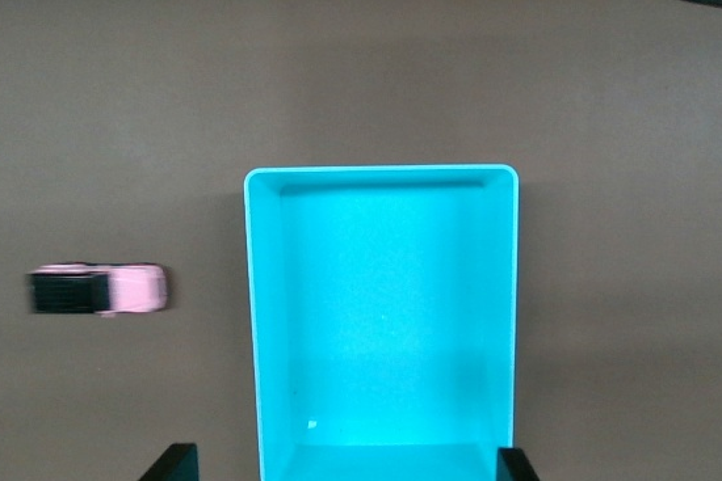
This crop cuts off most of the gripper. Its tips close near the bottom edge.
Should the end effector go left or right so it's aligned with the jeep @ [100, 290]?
left
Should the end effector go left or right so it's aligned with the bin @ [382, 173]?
right
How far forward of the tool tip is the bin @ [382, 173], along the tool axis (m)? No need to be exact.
0.31 metres
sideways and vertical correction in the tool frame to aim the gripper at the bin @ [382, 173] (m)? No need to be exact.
0.01 metres to the right, 0.11 metres up
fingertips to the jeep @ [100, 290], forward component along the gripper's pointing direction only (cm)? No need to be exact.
35 centimetres
